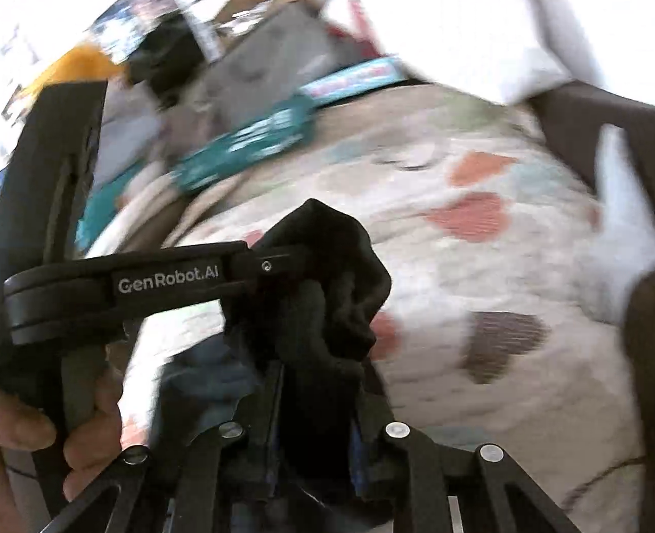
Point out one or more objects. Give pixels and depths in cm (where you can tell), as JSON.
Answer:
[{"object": "bedspread", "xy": [491, 294], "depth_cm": 26.2}, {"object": "pants", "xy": [338, 289]}]

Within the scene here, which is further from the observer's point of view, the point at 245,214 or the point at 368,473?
the point at 245,214

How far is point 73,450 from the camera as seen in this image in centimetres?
7.8

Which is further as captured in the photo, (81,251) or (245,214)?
(81,251)

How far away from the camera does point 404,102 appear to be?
1.753ft

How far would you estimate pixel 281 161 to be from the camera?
59.8 centimetres

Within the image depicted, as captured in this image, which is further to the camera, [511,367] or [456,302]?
[456,302]

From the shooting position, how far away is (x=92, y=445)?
3.35 inches

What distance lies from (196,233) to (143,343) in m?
0.25

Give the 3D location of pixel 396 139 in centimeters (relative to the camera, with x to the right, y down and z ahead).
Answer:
(13.0, -23.5, 53.8)

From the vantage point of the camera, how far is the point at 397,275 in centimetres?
32.5

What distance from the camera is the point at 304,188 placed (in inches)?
20.70

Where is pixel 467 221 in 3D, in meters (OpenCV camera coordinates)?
(0.160, -0.053, 0.330)

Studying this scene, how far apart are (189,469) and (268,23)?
0.93m

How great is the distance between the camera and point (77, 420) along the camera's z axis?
0.280 feet

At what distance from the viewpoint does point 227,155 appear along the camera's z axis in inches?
23.19

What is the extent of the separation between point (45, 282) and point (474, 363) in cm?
26.9

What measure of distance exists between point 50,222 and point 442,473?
0.488ft
